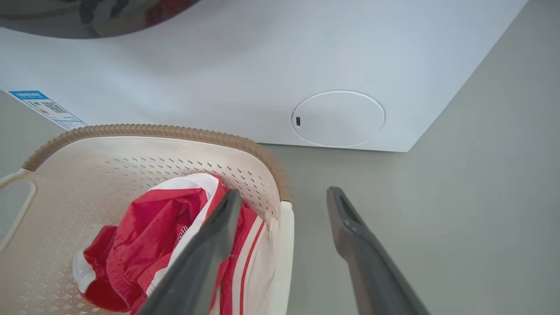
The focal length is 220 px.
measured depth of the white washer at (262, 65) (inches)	6.7
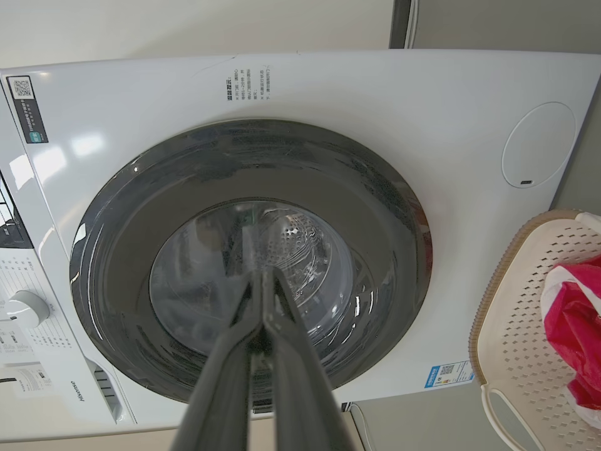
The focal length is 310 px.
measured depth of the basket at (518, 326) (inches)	17.8
